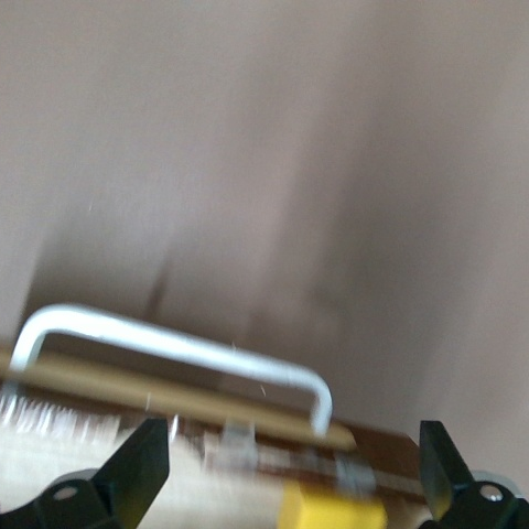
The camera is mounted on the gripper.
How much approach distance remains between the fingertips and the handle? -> Approximately 81 millimeters.
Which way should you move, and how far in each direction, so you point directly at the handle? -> Go 117 millimeters to the left and 23 millimeters up.
